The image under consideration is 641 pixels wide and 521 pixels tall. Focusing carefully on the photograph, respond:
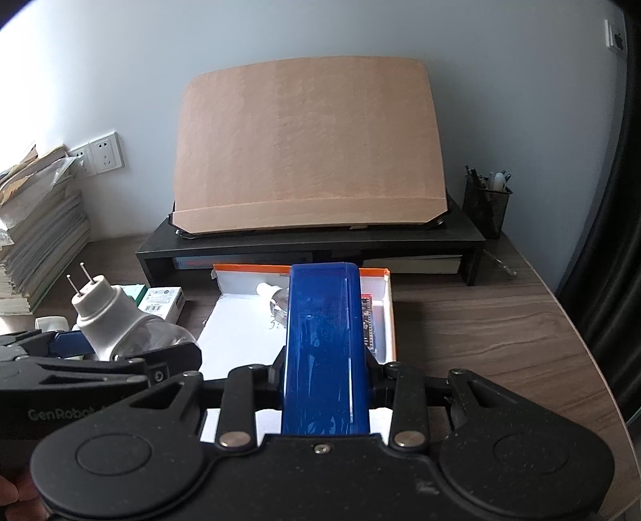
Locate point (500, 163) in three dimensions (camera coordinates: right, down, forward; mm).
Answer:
(342, -226, 471)

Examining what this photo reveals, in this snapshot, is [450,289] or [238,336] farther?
[450,289]

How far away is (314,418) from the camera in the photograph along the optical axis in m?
0.088

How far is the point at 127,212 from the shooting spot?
556 millimetres

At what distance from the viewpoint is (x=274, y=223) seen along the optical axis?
366mm

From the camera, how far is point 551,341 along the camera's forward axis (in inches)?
11.48

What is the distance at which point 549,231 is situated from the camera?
0.546 m

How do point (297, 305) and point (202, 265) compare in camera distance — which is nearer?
point (297, 305)

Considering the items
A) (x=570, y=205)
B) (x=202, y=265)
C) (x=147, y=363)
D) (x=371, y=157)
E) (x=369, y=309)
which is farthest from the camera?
(x=570, y=205)

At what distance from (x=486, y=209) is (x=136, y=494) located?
0.548 m

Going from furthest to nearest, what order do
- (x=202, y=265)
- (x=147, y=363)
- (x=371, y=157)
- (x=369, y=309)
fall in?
(x=202, y=265)
(x=371, y=157)
(x=369, y=309)
(x=147, y=363)

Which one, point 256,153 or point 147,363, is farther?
point 256,153

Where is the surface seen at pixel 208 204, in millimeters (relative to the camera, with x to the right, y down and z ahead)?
(-156, -106, 384)

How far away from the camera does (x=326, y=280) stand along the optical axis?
0.119m

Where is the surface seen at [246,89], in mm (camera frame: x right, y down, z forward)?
(-113, -283, 368)

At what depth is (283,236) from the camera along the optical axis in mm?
365

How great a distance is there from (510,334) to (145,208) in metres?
0.692

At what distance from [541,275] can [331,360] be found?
75.8 centimetres

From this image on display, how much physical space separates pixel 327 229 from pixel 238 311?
0.153 meters

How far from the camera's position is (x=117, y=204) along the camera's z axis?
21.43 inches

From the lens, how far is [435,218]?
0.358 metres

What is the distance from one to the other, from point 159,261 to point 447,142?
0.521 m

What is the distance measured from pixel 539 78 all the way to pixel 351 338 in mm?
615
